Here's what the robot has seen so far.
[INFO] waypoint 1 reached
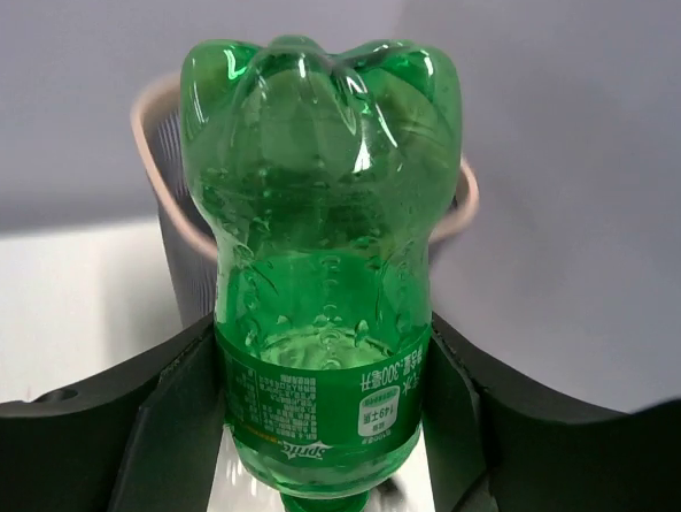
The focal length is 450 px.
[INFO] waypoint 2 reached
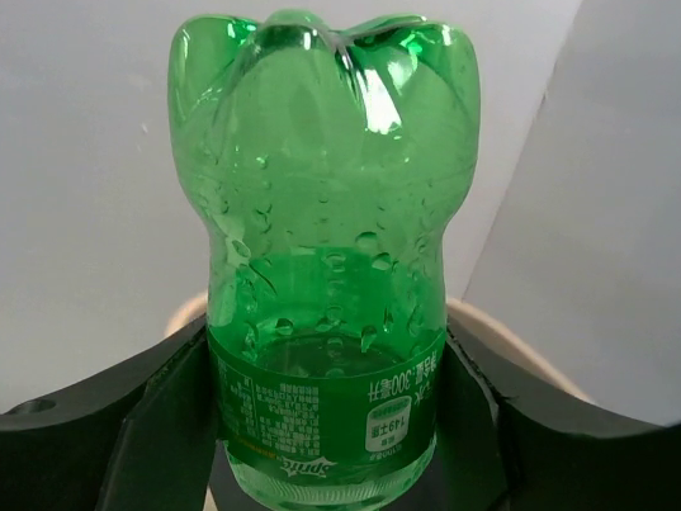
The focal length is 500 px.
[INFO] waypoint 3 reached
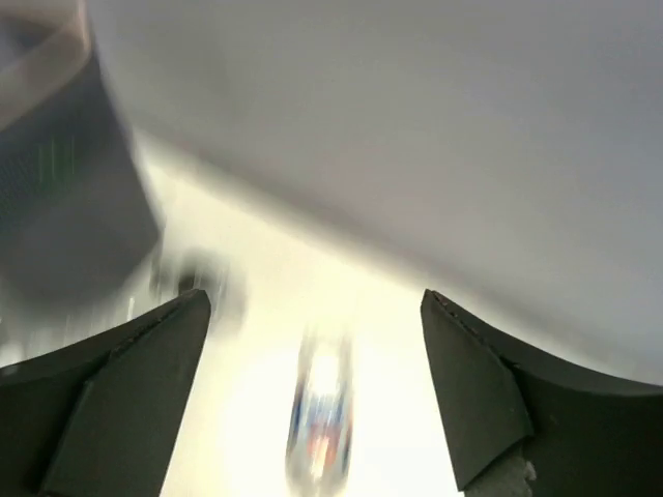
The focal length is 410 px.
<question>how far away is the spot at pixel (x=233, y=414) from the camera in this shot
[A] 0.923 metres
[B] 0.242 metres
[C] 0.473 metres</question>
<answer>C</answer>
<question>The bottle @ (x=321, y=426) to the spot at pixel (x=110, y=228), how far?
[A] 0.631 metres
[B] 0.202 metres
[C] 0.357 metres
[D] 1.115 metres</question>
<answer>C</answer>
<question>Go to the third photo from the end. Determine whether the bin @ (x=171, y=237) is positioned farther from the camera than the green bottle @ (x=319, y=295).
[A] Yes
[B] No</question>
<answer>A</answer>
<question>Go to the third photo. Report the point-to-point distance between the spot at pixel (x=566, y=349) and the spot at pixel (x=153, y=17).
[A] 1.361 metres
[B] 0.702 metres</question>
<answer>B</answer>
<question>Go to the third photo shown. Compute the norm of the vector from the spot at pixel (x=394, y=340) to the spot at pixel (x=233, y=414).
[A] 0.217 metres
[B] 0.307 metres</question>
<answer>A</answer>
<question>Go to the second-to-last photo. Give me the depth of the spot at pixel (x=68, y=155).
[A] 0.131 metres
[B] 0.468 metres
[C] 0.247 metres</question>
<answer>B</answer>
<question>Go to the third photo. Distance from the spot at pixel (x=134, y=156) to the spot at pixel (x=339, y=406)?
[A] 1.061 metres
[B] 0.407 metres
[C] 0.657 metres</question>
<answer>B</answer>
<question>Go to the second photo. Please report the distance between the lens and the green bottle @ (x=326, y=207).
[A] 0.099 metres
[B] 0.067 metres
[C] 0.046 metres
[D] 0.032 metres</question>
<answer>A</answer>
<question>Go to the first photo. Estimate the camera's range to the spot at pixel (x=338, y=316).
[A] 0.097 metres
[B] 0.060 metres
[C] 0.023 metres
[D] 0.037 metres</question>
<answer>A</answer>
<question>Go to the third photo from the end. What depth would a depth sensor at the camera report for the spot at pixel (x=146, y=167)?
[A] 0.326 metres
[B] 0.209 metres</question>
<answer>A</answer>
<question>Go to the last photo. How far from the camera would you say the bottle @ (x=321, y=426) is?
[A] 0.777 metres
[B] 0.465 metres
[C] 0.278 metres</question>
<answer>B</answer>
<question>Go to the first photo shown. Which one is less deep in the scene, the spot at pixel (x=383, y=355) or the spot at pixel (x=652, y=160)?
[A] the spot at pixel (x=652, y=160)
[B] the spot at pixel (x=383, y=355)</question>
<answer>B</answer>
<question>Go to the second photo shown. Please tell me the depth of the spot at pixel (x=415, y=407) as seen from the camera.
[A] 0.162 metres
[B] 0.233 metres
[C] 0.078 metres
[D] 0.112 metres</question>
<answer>D</answer>
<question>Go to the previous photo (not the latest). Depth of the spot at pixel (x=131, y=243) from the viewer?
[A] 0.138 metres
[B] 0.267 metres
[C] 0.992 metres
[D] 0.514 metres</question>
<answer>D</answer>
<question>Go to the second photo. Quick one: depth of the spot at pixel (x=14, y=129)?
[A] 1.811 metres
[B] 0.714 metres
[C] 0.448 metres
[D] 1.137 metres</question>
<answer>C</answer>
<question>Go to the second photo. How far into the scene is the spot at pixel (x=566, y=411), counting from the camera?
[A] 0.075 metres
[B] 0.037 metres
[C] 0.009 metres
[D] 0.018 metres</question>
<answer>A</answer>
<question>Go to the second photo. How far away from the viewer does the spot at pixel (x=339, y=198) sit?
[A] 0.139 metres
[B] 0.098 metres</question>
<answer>B</answer>
